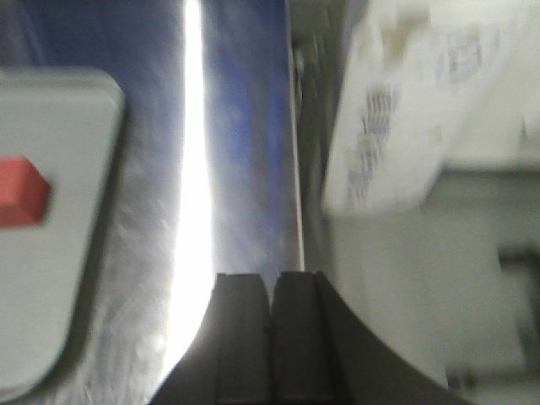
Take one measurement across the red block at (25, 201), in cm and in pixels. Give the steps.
Actual span ≈ 4.3 cm
Endpoints: (25, 158), (25, 225)
Apparent span = 225 − 158 = 67 px
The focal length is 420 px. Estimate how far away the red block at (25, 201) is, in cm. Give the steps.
Distance = focal length × actual span ÷ apparent span = 420 × 4.3 ÷ 67 = 27.0 cm
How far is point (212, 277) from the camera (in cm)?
26.6
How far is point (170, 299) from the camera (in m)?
0.258
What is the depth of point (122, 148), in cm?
31.8
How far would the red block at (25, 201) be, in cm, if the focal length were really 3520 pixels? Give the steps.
Distance = focal length × actual span ÷ apparent span = 3520 × 4.3 ÷ 67 = 225.9 cm
